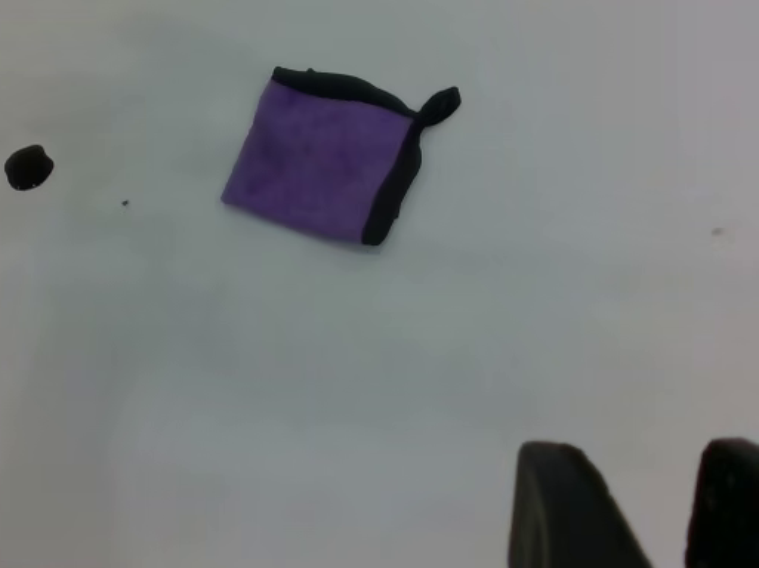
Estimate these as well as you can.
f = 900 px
Which side of the frame, left or right, holds the stain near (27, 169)?
Answer:
Left.
If the camera turned away from the stain by mistake, from which edge of the view would the stain leave, right or left?
Answer:
Left.
